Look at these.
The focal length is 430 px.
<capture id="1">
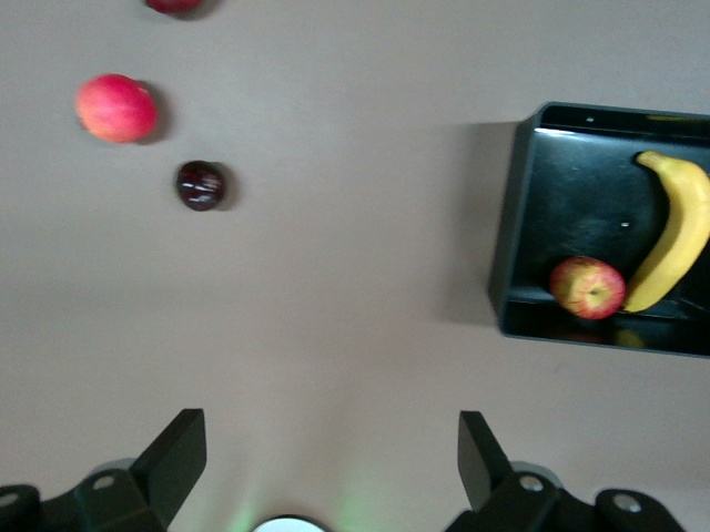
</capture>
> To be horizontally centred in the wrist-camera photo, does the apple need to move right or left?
Left
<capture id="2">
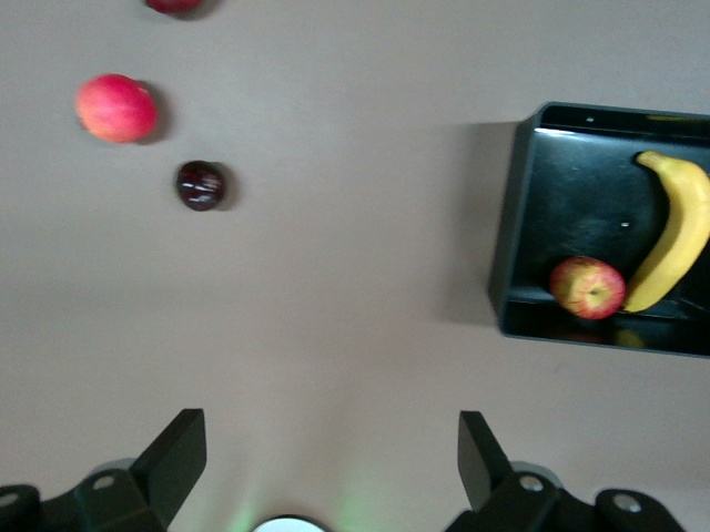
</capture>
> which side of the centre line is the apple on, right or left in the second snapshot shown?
Right
